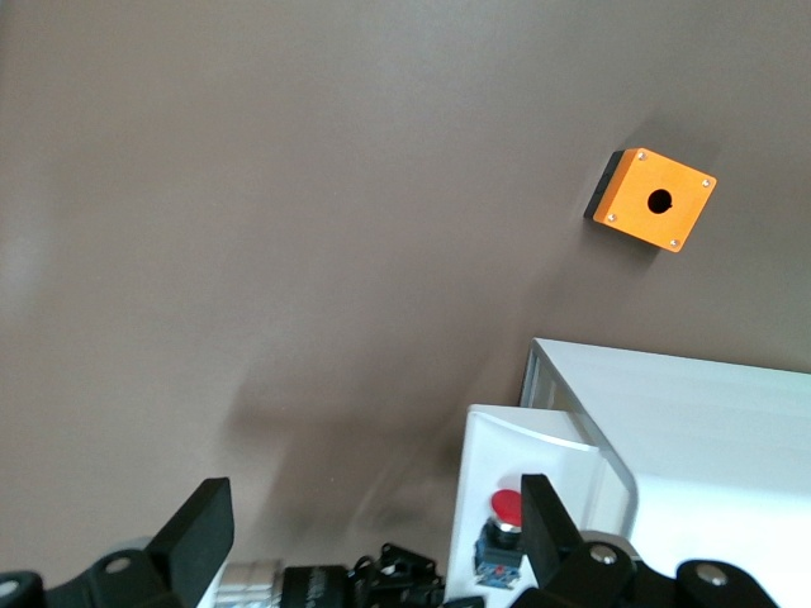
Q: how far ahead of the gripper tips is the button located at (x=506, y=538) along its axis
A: about 21.8 centimeters
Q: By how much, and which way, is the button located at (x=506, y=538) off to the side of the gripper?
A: right 9.3 centimeters
